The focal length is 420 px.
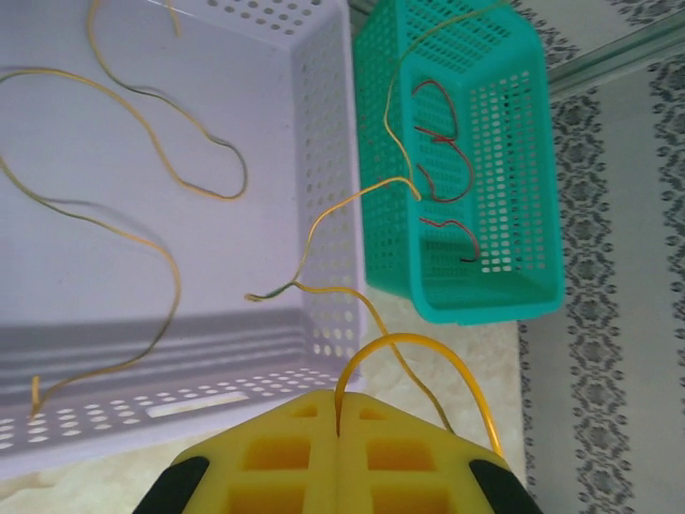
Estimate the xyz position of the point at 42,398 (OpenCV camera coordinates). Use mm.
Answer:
(-190, 90, 270)

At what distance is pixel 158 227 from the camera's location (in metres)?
0.325

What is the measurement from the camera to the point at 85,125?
30.0 centimetres

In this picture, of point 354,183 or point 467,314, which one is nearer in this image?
point 354,183

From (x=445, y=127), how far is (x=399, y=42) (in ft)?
0.689

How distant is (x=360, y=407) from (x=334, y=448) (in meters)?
0.016

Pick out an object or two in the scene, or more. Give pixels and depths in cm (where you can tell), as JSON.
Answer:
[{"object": "lilac perforated plastic basket", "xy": [334, 161], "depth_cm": 36.1}, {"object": "thin yellow wire", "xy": [417, 339]}]

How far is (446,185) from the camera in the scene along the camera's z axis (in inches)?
21.29

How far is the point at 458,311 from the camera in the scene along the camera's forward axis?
1.219ft

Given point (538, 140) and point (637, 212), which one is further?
point (637, 212)

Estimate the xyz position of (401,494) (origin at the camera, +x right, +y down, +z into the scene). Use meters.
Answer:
(0.009, 0.033, 0.060)

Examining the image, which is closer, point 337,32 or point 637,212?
point 337,32

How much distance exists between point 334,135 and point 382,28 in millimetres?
122

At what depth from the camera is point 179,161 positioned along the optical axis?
33.9 centimetres

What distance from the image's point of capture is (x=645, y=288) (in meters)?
0.557

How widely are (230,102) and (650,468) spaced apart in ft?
2.197

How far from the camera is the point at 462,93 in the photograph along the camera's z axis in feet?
1.895

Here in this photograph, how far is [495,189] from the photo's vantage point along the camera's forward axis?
549 mm
